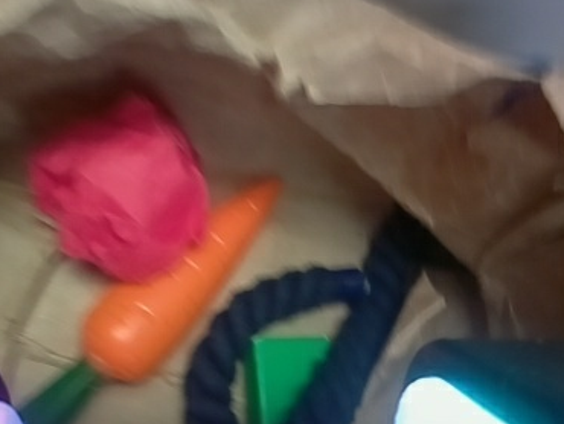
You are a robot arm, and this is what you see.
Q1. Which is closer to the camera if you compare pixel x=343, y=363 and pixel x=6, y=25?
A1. Pixel x=6, y=25.

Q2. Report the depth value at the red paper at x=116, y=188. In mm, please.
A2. Approx. 136mm.

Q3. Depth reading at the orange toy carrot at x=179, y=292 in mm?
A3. Approx. 160mm.

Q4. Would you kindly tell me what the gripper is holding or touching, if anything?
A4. Nothing that can be seen.

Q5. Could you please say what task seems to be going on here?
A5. The gripper seems to be reaching into a brown paper bag, perhaps to pick out or put in an item.

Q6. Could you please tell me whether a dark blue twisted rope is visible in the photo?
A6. Yes, it is.

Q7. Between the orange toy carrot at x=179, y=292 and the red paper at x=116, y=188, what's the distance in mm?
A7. Approx. 42mm.

